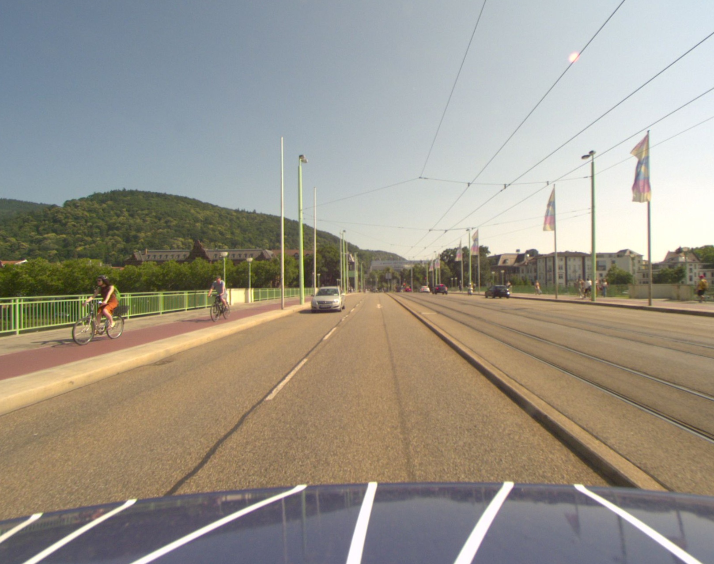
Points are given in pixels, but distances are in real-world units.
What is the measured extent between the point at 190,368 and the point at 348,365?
334cm

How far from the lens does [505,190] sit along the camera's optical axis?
49.9 ft

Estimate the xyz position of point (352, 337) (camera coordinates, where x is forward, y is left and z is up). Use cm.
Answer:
(1242, 12, -171)

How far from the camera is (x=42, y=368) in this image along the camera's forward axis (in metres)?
7.84

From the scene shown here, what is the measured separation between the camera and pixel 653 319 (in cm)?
1662

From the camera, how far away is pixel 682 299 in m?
25.3

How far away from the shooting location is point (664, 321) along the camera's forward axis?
15.8 meters

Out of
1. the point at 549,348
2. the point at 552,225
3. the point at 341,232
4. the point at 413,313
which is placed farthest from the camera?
the point at 341,232

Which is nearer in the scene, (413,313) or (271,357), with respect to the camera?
(271,357)

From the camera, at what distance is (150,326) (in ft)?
49.0

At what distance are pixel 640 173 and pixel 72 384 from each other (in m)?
26.7

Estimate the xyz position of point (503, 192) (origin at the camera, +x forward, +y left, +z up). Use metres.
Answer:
(15.59, -5.79, 3.52)

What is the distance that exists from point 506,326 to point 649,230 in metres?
14.7

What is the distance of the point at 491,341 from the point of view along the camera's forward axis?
34.0 feet

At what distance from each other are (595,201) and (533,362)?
2547 cm

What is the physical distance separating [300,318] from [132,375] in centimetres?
1224

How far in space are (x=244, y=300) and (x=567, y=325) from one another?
76.9 ft

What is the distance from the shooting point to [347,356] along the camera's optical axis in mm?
9335

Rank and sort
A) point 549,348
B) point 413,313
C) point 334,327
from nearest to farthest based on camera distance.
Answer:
1. point 549,348
2. point 334,327
3. point 413,313

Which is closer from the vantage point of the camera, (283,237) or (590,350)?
(590,350)

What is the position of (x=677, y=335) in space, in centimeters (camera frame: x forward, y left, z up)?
(1083, -895, -149)

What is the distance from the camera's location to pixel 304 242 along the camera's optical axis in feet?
96.4

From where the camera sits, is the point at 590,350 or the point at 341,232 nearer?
the point at 590,350
